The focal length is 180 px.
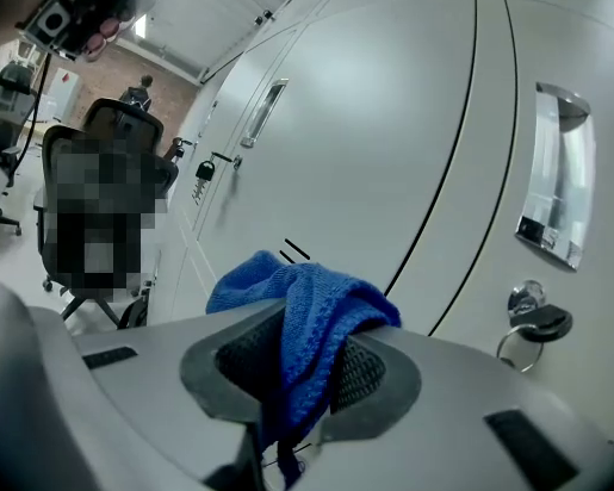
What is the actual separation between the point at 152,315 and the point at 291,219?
68.8 cm

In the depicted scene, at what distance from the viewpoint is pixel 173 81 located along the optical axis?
2.338 metres

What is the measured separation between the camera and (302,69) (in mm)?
163

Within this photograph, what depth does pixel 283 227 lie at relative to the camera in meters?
0.153

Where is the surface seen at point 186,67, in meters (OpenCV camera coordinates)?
(-2.637, -3.666, 2.264)

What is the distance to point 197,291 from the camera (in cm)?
25.3

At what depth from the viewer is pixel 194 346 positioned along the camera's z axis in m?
0.056

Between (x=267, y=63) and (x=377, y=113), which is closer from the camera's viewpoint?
(x=377, y=113)

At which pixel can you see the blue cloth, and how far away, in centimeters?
[299,309], 9.5 centimeters

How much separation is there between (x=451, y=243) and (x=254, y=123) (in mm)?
258

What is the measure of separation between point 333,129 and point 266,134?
0.098m

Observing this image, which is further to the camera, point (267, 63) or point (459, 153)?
point (267, 63)

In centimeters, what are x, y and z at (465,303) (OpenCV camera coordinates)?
(7.8, 3.2, 7.3)

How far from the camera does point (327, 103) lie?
0.440ft

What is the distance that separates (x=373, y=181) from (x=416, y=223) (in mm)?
38

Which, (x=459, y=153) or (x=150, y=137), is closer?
(x=459, y=153)

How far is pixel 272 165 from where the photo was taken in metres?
0.171

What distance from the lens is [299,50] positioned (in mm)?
172
